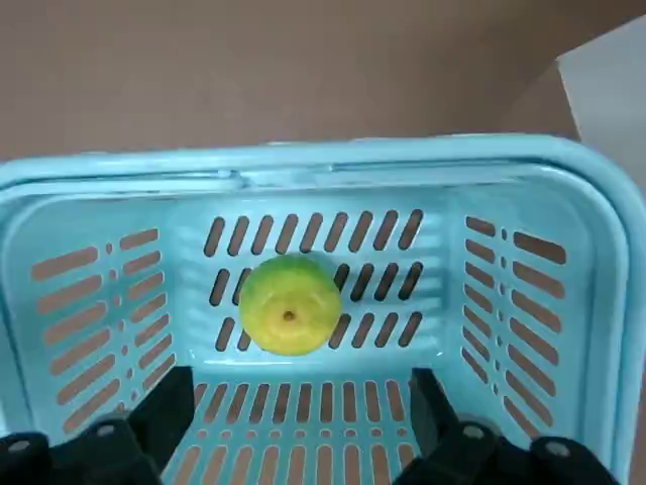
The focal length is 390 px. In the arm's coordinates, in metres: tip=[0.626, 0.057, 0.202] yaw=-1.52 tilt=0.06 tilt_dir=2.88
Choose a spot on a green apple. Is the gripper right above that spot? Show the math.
Green apple: pixel (291, 306)
Going straight down, the gripper lands at: (321, 276)
Error right in the picture ~ -0.022 m
Error up in the picture ~ -0.018 m
Picture right, in the arm's axes = (cos(yaw), sin(yaw)) = (cos(-1.52), sin(-1.52)) = (0.051, -0.999)
Picture up, in the arm's axes = (-sin(yaw), cos(yaw)) = (0.999, 0.051)
Move = error right * picture right + error up * picture up = -0.022 * (0.051, -0.999) + (-0.018) * (0.999, 0.051) = (-0.019, 0.021) m
New position = tip + move = (0.626, 0.057) + (-0.019, 0.021) = (0.607, 0.078) m
Length of the move = sqrt((-0.019)**2 + 0.021**2) = 0.028 m
Lined up (within 0.02 m)? 0.028 >= 0.02, so no
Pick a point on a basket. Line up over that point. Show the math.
Basket: pixel (404, 152)
Going straight down, the gripper lands at: (321, 276)
Error right in the picture ~ 0.040 m
Error up in the picture ~ 0.087 m
Picture right, in the arm's axes = (cos(yaw), sin(yaw)) = (cos(-1.52), sin(-1.52)) = (0.051, -0.999)
Picture up, in the arm's axes = (-sin(yaw), cos(yaw)) = (0.999, 0.051)
Move = error right * picture right + error up * picture up = 0.040 * (0.051, -0.999) + 0.087 * (0.999, 0.051) = (0.089, -0.036) m
New position = tip + move = (0.626, 0.057) + (0.089, -0.036) = (0.715, 0.021) m
Length of the move = sqrt(0.089**2 + (-0.036)**2) = 0.096 m
Lined up before the move (within 0.02 m)? 0.096 >= 0.02, so no
